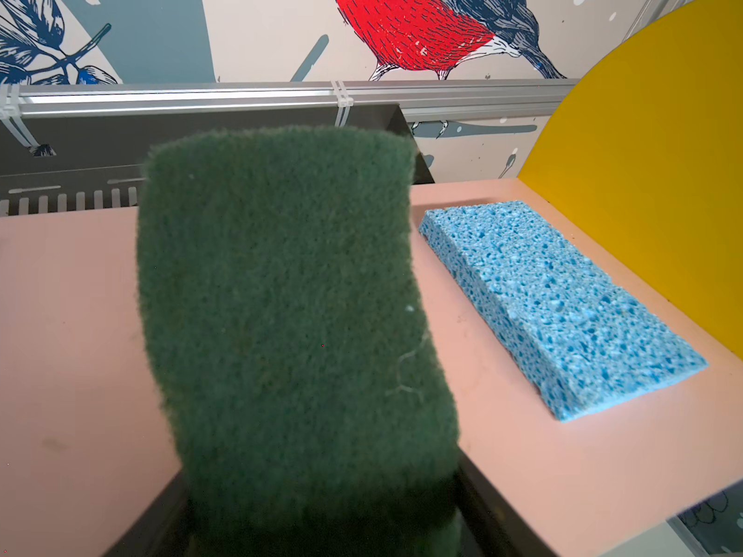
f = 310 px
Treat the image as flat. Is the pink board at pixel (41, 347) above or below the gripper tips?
In the image, the pink board at pixel (41, 347) is above the gripper tips.
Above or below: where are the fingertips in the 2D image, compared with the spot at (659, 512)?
The fingertips appear above the spot at (659, 512) in the 2D image.
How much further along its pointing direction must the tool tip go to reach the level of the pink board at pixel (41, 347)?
Around 3.7 centimetres forward.
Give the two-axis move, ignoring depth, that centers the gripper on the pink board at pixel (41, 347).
Correction is 11.4 centimetres to the left and 0.7 centimetres up.
